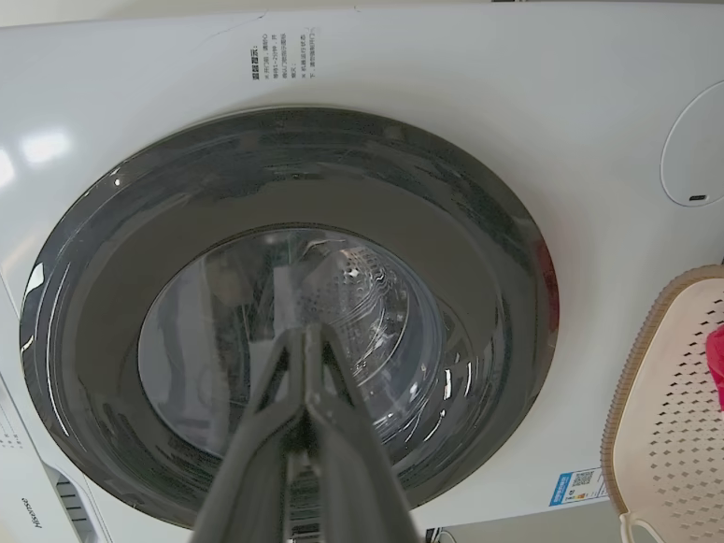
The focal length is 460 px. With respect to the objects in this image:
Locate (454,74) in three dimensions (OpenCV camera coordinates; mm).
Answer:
(69, -151, 370)

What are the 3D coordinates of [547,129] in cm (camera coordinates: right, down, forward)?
(15.3, -11.8, 40.9)

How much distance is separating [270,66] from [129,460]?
1.272 feet

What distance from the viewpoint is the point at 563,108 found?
1.326ft

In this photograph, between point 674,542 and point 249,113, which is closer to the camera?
point 249,113

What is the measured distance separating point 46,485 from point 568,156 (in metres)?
0.64

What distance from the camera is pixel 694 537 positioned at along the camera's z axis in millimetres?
466

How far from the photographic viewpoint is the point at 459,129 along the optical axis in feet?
1.28

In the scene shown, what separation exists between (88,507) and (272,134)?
19.28 inches

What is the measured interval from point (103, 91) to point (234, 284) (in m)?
0.18

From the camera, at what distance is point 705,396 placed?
1.556ft

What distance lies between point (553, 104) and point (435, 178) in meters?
0.12

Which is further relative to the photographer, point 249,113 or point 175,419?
point 175,419

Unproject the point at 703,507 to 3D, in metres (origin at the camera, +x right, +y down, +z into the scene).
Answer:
(0.348, 0.240, 0.485)

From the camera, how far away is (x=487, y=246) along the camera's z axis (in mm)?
406

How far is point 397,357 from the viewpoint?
462 millimetres

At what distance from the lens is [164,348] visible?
1.339 ft

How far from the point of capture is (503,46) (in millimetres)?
370

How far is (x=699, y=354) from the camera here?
17.70 inches

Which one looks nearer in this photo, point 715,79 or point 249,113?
point 249,113

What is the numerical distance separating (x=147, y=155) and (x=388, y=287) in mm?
233
